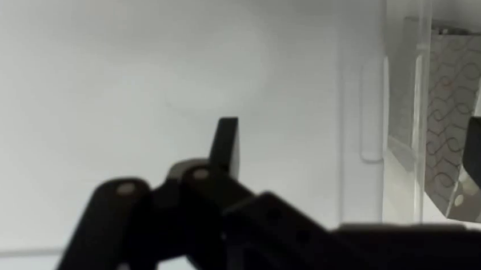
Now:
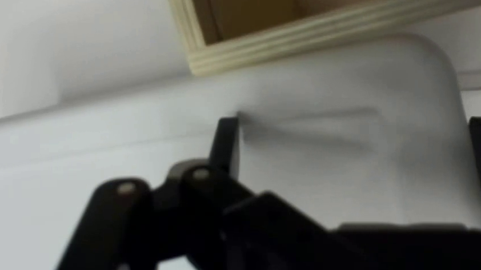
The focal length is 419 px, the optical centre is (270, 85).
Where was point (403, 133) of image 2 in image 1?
out of view
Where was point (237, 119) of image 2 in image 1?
on the gripper
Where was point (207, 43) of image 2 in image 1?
out of view
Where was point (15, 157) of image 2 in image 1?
out of view
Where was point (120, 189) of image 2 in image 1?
on the gripper
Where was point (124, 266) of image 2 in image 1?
on the gripper
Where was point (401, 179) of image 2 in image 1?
out of view
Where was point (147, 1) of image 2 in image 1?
out of view
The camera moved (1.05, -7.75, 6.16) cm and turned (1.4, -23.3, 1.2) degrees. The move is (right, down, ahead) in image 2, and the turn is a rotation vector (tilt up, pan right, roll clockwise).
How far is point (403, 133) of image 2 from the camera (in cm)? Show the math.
In image 1: out of view, so can't triangulate
Depth ≈ 14.3 cm
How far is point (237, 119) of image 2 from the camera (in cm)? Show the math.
In image 1: it moves with the camera, so can't triangulate
Depth ≈ 15.2 cm
